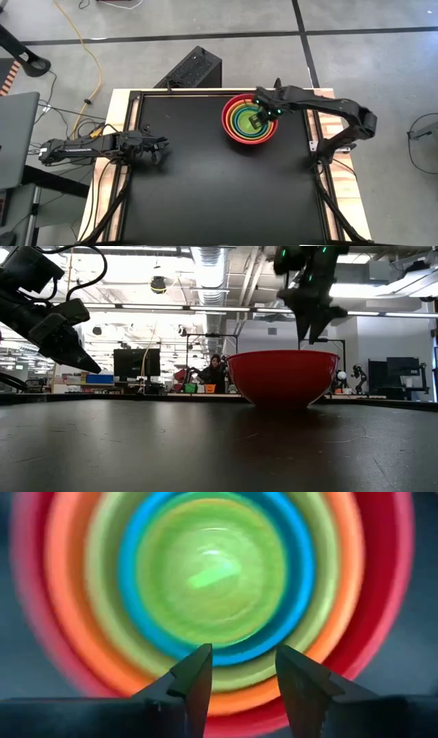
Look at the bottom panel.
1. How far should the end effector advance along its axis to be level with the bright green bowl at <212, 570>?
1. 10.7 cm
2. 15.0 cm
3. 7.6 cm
1.
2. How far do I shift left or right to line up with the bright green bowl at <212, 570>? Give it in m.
0.017 m left
